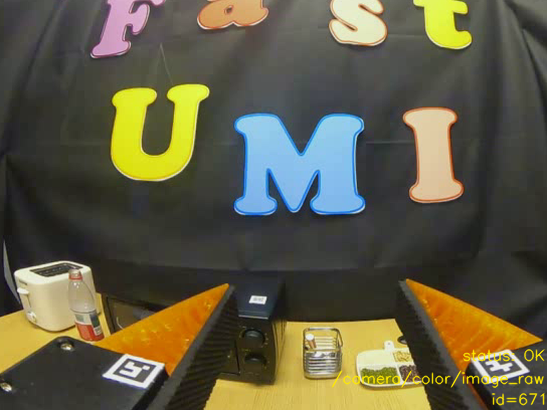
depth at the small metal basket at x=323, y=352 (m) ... 0.57
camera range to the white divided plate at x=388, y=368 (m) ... 0.53
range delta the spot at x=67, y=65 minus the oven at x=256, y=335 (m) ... 0.41
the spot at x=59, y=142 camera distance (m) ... 0.93
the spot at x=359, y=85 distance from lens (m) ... 0.77
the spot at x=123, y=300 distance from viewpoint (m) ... 0.53
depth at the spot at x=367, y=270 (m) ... 0.79
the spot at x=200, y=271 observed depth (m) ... 0.86
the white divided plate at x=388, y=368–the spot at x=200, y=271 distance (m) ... 0.55
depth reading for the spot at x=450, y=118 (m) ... 0.72
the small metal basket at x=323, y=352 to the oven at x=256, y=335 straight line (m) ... 0.15
